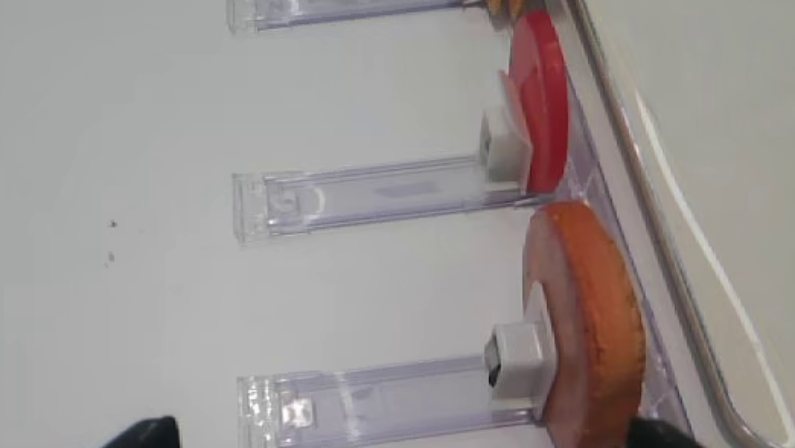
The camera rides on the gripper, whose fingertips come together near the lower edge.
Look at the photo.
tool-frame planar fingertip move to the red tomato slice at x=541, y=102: Right by 6 cm and up by 2 cm.
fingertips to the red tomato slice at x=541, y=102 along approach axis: 23 cm.
